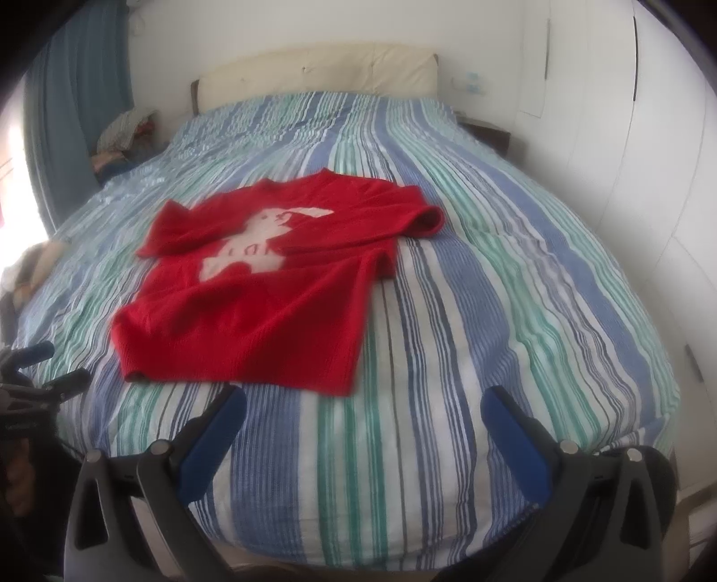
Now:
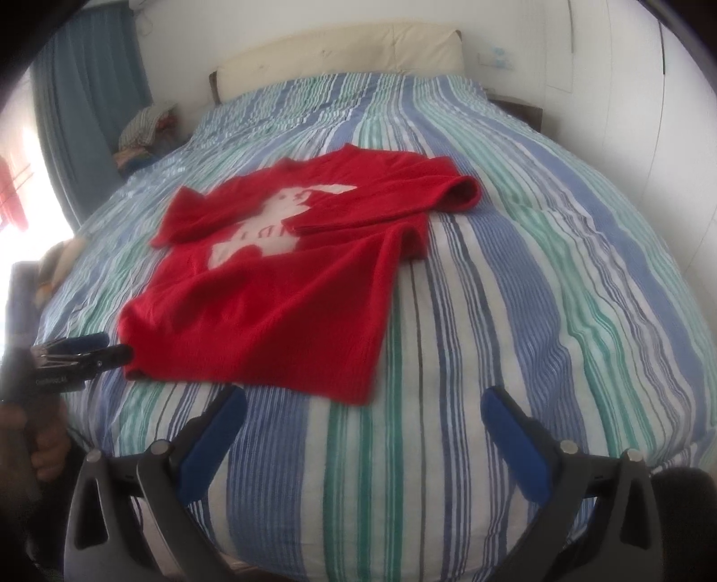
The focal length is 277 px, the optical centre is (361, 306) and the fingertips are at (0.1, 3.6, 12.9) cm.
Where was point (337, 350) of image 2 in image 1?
[323, 354]
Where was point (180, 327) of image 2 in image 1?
[177, 334]
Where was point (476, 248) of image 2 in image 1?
[437, 269]
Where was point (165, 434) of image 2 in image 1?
[167, 431]
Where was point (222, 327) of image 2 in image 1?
[218, 335]
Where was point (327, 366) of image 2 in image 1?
[315, 367]
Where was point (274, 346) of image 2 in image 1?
[269, 351]
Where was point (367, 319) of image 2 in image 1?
[347, 330]
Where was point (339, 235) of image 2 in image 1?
[321, 256]
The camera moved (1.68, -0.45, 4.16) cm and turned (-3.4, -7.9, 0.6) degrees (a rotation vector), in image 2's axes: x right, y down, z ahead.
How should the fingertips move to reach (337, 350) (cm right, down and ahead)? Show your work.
In image 1: (323, 354)
Lens distortion: small
With the camera's turn undone = (323, 354) rotated by (3.4, 7.9, -0.6) degrees = (362, 337)
Parallax in x = 362 − 337 = 25 px
Pixels from centre = 362 − 361 = 1 px
Depth = (focal length × move right − pixels from centre × move ahead) / parallax = (277 × 1.68 − 1 × 4.16) / 25 = (465.36 − 4.16) / 25 = 461.2 / 25 = 18.4 cm
Right of the camera = (x − centre x) × depth / focal length = (337 − 361) × 18.4 / 277 = -1.6 cm
Down from the camera = (y − centre y) × depth / focal length = (350 − 306) × 18.4 / 277 = 2.9 cm
Offset = (right, down, depth) − fingertips = (-1.6, 2.9, 18.4) − (0.1, 3.6, 12.9) = (-1.7, -0.7, 5.5) cm
Would closing now pinch that exact spot? no
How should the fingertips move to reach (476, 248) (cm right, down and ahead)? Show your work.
In image 1: (437, 269)
Lens distortion: small
With the camera's turn undone = (437, 269) rotated by (3.4, 7.9, -0.6) degrees = (480, 249)
Parallax in x = 480 − 476 = 4 px, too small to triangulate
Depth by eye ≈ 25.2 cm
Right of the camera ≈ 11.4 cm
Down from the camera ≈ -5.7 cm
Offset = (right, down, depth) − fingertips = (11.4, -5.7, 25.2) − (0.1, 3.6, 12.9) = (11.3, -9.3, 12.3) cm
Would closing now pinch that exact spot? no
